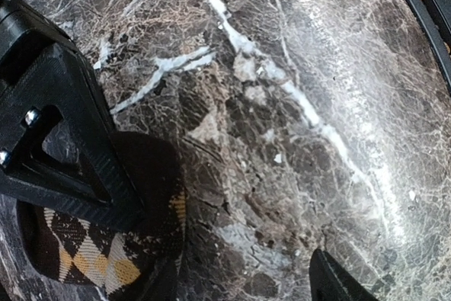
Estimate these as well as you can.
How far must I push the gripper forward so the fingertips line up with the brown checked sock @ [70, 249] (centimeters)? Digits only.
2.2
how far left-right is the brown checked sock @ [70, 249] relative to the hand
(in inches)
left 4.1
